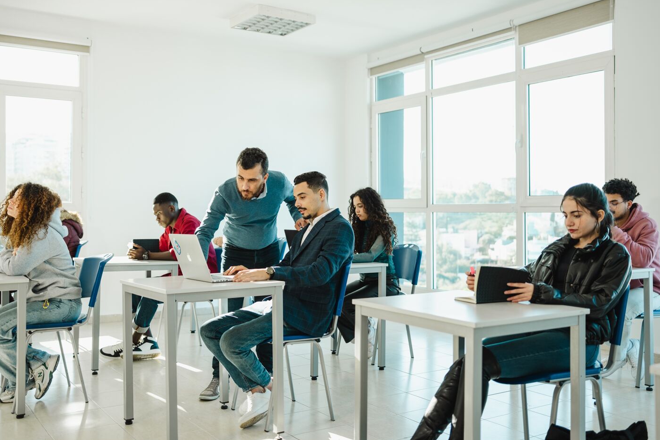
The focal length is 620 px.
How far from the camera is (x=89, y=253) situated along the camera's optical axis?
572cm

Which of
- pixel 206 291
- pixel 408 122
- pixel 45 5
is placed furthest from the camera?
pixel 408 122

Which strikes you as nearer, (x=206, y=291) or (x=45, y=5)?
(x=206, y=291)

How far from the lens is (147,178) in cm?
598

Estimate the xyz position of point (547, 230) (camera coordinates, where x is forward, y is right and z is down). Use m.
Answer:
(5.14, 1.80, 0.09)

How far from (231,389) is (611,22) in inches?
148

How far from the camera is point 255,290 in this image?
105 inches

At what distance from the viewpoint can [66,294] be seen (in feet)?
10.7

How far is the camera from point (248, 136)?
21.6 feet

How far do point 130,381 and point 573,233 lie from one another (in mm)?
2095

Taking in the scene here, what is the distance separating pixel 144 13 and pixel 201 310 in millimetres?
2859

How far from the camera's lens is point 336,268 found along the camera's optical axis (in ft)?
9.35

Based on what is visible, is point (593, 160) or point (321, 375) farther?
point (593, 160)

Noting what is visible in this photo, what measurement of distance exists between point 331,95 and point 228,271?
462 centimetres

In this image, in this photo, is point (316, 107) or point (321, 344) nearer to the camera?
point (321, 344)

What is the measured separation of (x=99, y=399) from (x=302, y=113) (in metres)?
4.29

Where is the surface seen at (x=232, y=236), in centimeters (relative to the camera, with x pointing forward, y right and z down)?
(377, -59, 10)

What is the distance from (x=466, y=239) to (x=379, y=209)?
1873 mm

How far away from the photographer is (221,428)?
9.50ft

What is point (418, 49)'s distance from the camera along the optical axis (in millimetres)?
6257

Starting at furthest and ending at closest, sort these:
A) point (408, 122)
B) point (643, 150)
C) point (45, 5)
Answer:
point (408, 122) > point (45, 5) > point (643, 150)

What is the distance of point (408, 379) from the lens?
151 inches

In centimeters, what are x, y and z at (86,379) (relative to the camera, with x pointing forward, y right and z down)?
(377, -148, 97)
